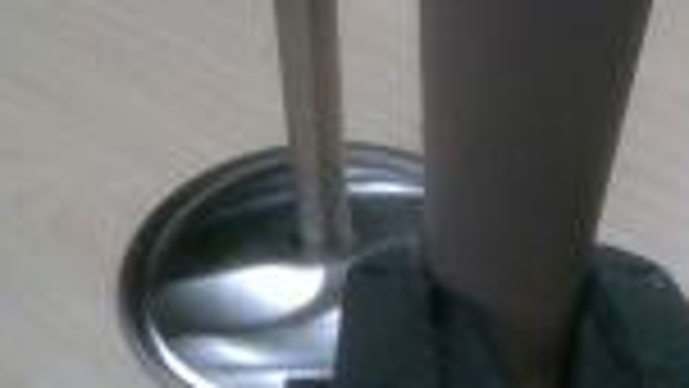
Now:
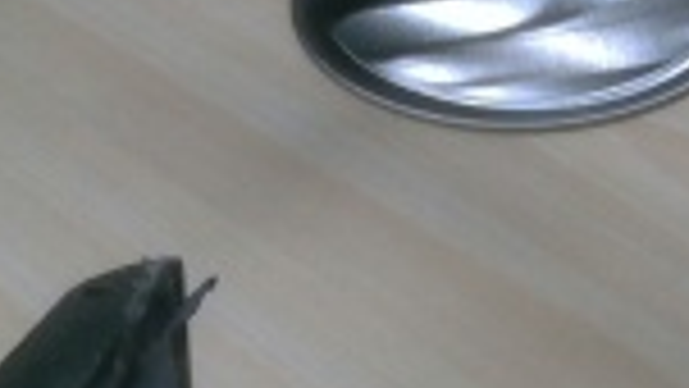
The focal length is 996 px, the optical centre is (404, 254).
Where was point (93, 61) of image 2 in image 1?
out of view
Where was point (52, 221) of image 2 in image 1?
out of view
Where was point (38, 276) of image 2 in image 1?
out of view
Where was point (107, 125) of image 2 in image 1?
out of view
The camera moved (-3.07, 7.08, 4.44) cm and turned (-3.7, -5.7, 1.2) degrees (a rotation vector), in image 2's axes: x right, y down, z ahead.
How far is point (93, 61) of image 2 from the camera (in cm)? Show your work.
Match in image 1: out of view, so can't triangulate
Depth by eye ≈ 31.8 cm
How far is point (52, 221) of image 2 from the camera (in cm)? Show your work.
Match in image 1: out of view, so can't triangulate
Depth by eye ≈ 26.9 cm
